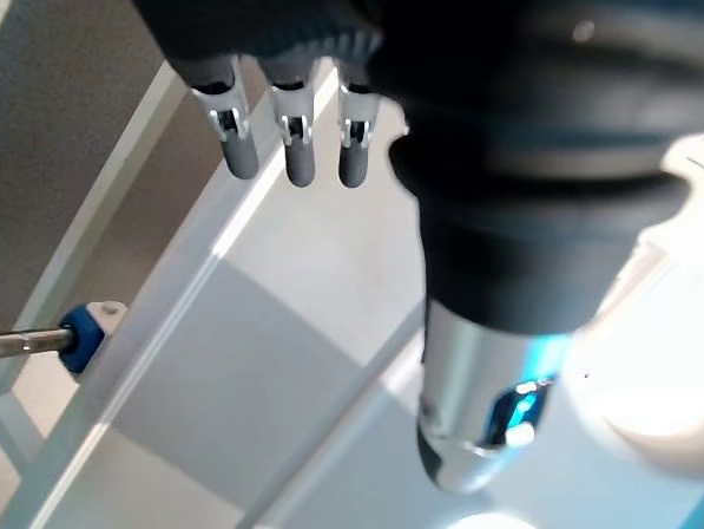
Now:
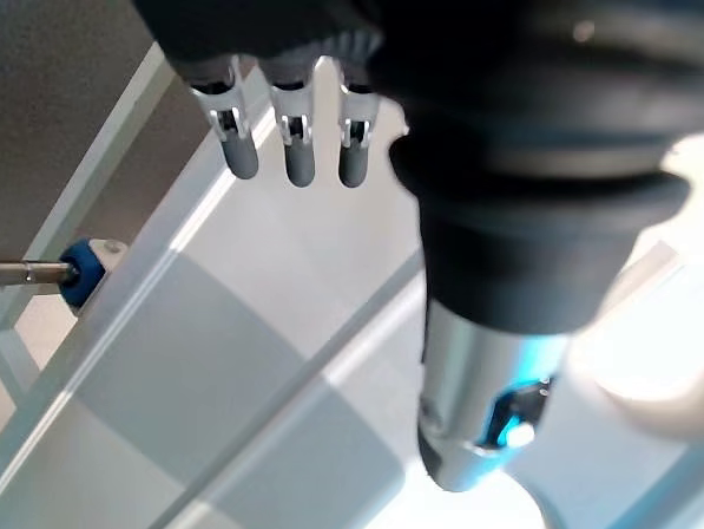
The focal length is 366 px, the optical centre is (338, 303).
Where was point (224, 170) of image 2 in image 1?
[223, 234]
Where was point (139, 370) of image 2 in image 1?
[147, 442]
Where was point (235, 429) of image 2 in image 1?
[251, 501]
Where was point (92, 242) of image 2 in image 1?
[90, 306]
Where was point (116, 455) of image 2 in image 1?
out of view
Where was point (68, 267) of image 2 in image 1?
[67, 333]
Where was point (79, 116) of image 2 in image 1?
[70, 174]
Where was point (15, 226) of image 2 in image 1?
[9, 286]
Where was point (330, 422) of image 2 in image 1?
[351, 489]
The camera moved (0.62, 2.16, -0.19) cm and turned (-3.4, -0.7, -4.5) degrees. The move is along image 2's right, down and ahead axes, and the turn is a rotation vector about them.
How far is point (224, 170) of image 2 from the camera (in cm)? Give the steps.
In image 1: (223, 234)
Lens distortion: small
With the camera's turn undone = (223, 234) rotated by (3.4, 0.7, 4.5) degrees = (233, 203)
Parallax in y = 203 - 170 = 33 px
Pixels from centre = 203 - 303 = -100 px
Depth = (focal length * move down - pixels from centre * move ahead) / parallax = (366 * 2.16 - (-100) * (-0.19)) / 33 = (790.56 - 19) / 33 = 771.56 / 33 = 23.4 cm
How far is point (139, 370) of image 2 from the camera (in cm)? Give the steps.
In image 1: (147, 442)
Lens distortion: small
With the camera's turn undone = (147, 442) rotated by (3.4, 0.7, 4.5) degrees = (147, 402)
Parallax in y = 402 - 370 = 32 px
Pixels from centre = 402 - 303 = 99 px
Depth = (focal length * move down - pixels from centre * move ahead) / parallax = (366 * 2.16 - 99 * (-0.19)) / 32 = (790.56 - (-18.81)) / 32 = 809.37 / 32 = 25.3 cm
